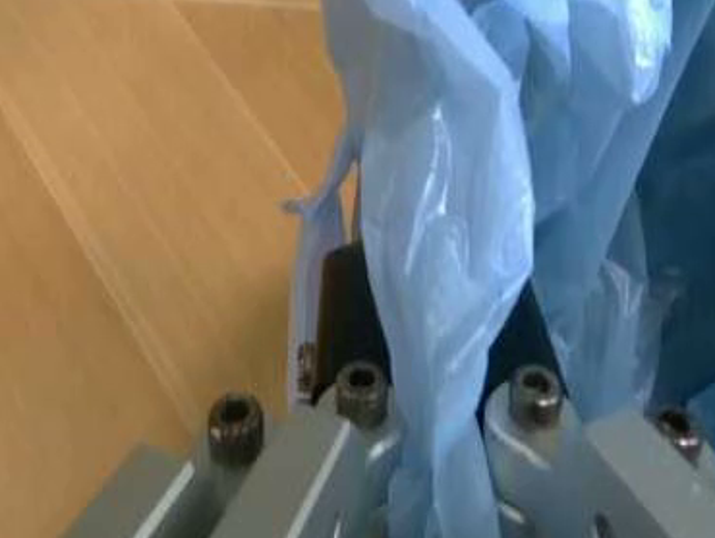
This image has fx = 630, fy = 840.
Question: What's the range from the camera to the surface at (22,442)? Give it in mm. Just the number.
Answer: 400

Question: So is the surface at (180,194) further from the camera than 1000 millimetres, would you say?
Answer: no

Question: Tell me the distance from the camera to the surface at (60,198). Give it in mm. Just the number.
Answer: 452

